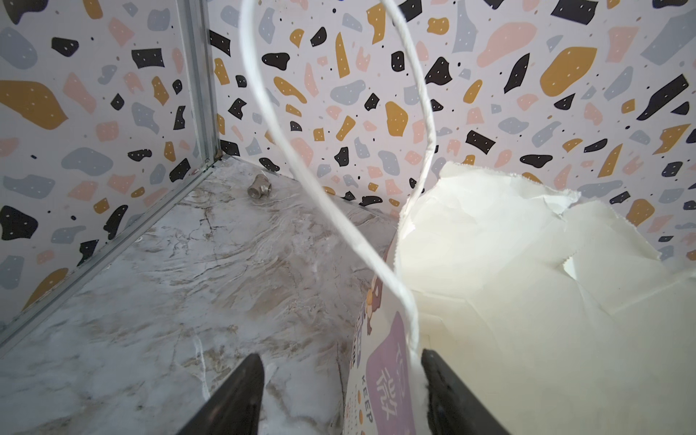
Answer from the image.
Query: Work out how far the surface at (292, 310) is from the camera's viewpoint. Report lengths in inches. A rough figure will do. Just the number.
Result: 14
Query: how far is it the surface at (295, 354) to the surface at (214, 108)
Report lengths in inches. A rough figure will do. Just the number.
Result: 19
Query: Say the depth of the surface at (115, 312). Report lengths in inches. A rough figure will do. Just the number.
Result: 12
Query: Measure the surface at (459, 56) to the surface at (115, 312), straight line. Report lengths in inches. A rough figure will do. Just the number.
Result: 23
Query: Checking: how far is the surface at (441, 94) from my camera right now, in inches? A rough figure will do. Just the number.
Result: 16
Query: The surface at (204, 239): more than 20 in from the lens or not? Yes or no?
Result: No.
